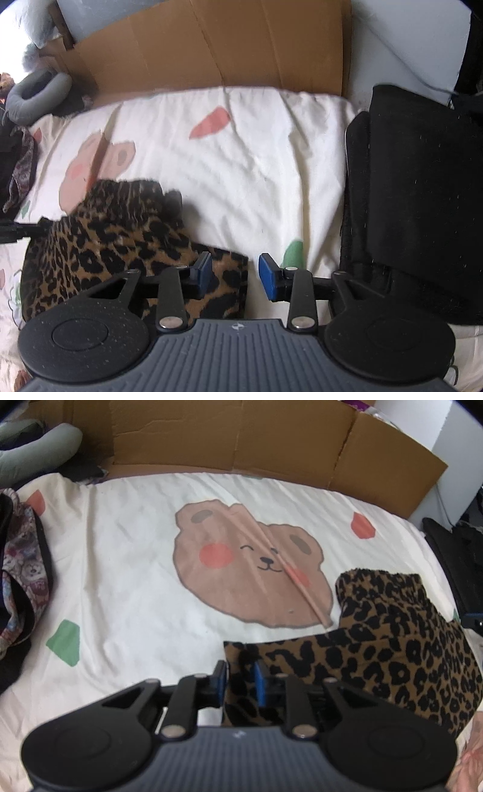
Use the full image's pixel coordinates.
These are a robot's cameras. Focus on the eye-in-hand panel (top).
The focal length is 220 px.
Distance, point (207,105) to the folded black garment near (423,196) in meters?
0.342 metres

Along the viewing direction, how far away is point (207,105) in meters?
0.349 metres

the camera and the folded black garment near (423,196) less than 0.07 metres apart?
no

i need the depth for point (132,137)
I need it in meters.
0.346 metres

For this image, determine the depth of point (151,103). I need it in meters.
0.397 metres

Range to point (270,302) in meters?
0.176 metres

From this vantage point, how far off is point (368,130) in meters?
0.233 metres

